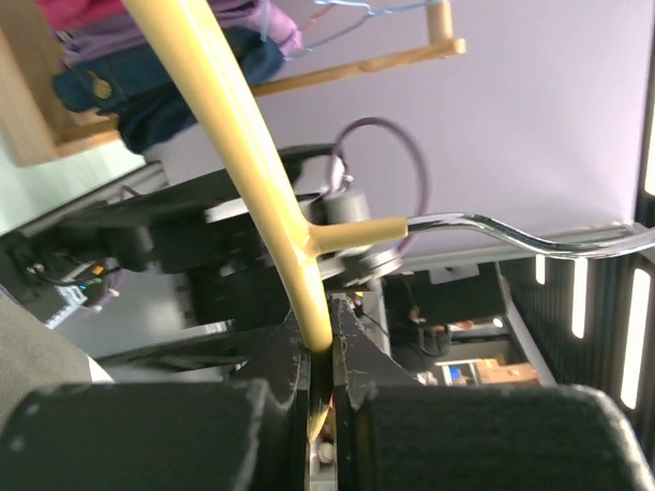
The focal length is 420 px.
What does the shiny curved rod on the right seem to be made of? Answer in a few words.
Shiny metal
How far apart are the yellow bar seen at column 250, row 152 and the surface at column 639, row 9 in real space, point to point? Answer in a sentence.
That's roughly 35.1in.
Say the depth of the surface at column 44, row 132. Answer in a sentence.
I'd estimate 20.7in.
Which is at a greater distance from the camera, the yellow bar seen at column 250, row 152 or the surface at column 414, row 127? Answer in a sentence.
That's the surface at column 414, row 127.
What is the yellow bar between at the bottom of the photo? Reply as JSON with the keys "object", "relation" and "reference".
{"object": "yellow bar", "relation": "between", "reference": "gripper fingers"}
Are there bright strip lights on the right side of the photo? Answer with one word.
Yes
